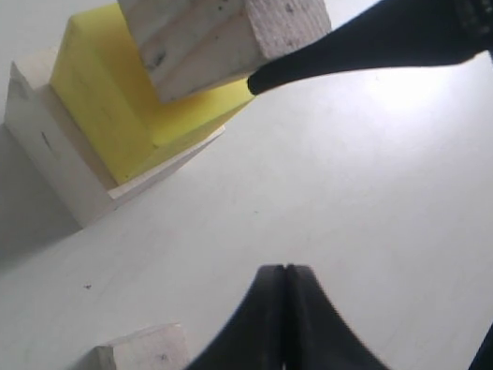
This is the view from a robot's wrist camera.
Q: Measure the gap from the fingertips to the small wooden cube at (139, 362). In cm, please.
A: 16.7cm
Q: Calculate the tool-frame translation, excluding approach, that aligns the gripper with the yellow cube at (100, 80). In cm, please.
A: Left by 7.5cm; up by 4.3cm
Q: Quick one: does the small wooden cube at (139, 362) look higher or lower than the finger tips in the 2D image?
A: Lower
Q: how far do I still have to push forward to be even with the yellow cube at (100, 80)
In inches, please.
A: 3.4in
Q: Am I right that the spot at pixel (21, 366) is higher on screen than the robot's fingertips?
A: No
